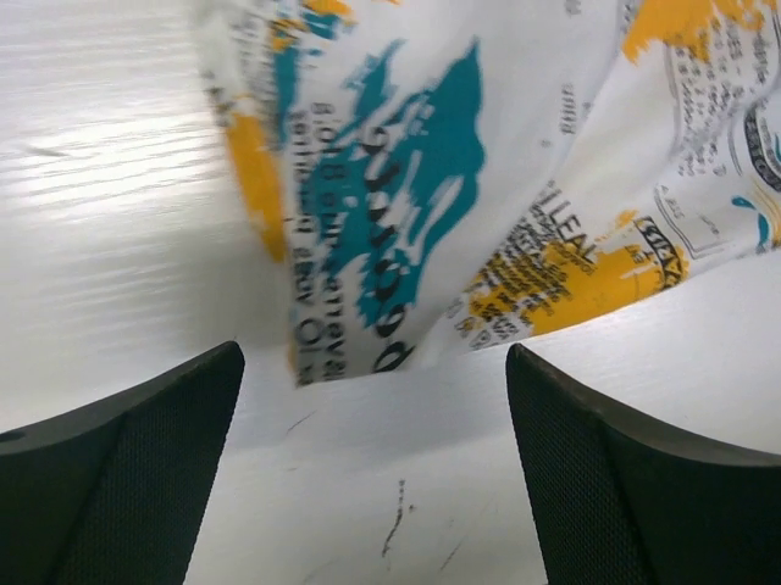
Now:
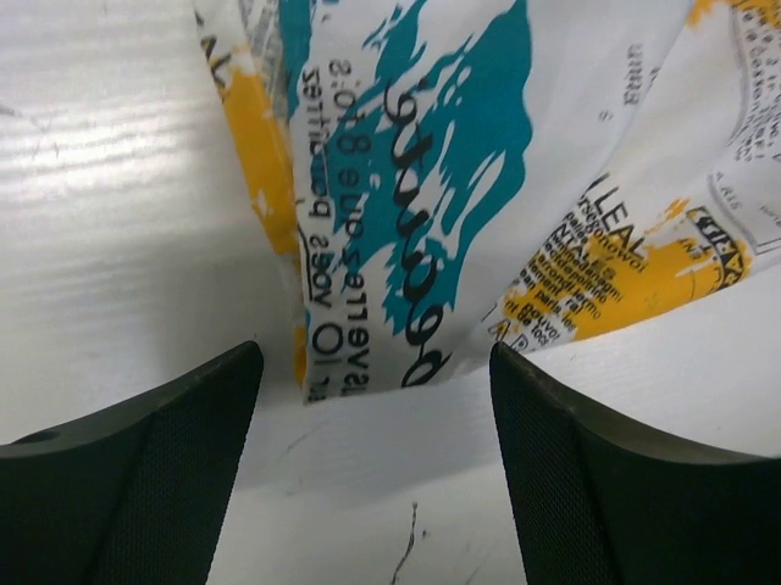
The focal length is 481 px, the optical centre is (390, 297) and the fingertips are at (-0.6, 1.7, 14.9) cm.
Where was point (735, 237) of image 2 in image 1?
[675, 243]
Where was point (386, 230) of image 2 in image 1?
[360, 242]
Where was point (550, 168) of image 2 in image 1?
[500, 188]
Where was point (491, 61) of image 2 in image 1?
[450, 99]
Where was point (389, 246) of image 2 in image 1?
[363, 256]
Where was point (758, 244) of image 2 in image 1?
[694, 249]
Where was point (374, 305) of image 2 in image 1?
[348, 304]
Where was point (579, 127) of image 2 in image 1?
[523, 153]
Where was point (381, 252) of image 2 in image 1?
[355, 260]
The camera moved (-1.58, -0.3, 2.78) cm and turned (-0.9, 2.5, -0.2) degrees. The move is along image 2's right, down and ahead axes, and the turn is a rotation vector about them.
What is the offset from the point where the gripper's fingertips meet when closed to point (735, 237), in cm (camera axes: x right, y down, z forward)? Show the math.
In image 1: (675, 243)
Lens distortion: small
Without the rotation = (675, 243) rotated by (0.9, -2.5, 0.2) degrees = (648, 238)
Shift in x = 648 - 735 = -87 px
Pixels from centre = 648 - 390 = 258 px
Depth = (focal length · move right - pixels from centre · move ahead) / shift = (481 · (-1.58) - 258 · 2.78) / (-87) = (-759.98 - 717.24) / (-87) = -1477.22 / (-87) = 17.0 cm
Right of the camera ≈ 12.4 cm
Down from the camera ≈ -2.2 cm
Offset = (right, down, depth) - fingertips = (12.4, -2.2, 17.0) - (-0.6, 1.7, 14.9) = (13.0, -3.9, 2.1) cm
Between the fingers? no
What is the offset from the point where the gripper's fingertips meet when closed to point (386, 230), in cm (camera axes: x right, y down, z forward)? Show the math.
In image 1: (360, 242)
Lens distortion: small
Without the rotation = (360, 242) rotated by (0.9, -2.5, 0.2) degrees = (339, 234)
Shift in x = 339 - 386 = -47 px
Pixels from centre = 339 - 390 = -51 px
Depth = (focal length · move right - pixels from centre · move ahead) / shift = (481 · (-1.58) - (-51) · 2.78) / (-47) = (-759.98 - (-141.78)) / (-47) = -618.2 / (-47) = 13.2 cm
Right of the camera = (x - centre x) · depth / focal length = (386 - 390) · 13.2 / 481 = -0.1 cm
Down from the camera = (y - centre y) · depth / focal length = (230 - 297) · 13.2 / 481 = -1.8 cm
Offset = (right, down, depth) - fingertips = (-0.1, -1.8, 13.2) - (-0.6, 1.7, 14.9) = (0.5, -3.5, -1.7) cm
Between the fingers? no
